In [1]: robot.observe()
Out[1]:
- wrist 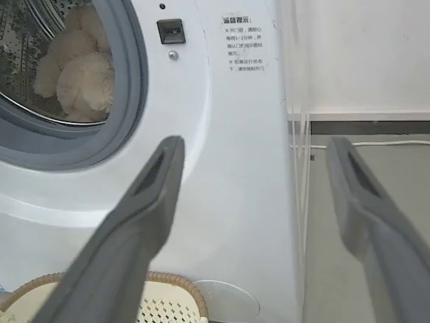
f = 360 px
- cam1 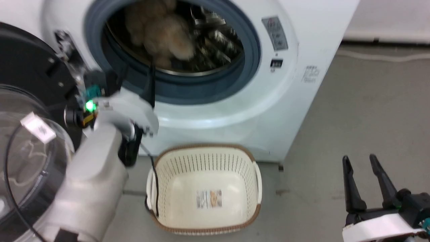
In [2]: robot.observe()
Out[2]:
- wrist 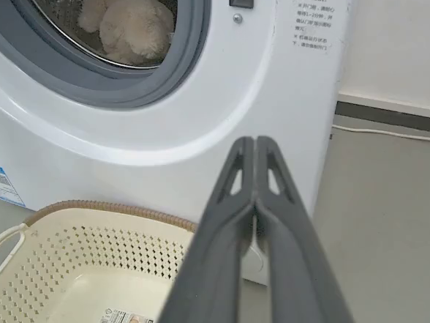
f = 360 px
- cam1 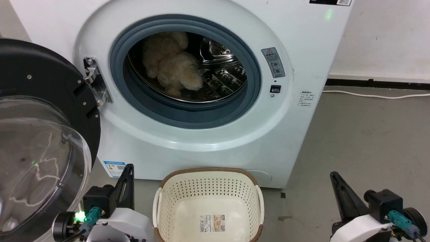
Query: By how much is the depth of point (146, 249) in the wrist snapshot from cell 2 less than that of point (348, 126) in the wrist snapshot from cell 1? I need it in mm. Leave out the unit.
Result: 292
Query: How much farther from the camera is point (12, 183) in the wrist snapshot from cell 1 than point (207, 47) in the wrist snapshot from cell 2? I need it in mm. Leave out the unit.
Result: 153
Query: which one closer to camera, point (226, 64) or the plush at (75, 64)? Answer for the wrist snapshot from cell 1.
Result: point (226, 64)
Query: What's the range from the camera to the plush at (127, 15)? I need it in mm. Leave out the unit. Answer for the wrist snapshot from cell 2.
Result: 610
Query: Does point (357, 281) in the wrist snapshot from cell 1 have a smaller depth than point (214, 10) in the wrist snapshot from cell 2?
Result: No
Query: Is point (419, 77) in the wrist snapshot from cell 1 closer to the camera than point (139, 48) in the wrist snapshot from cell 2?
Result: No
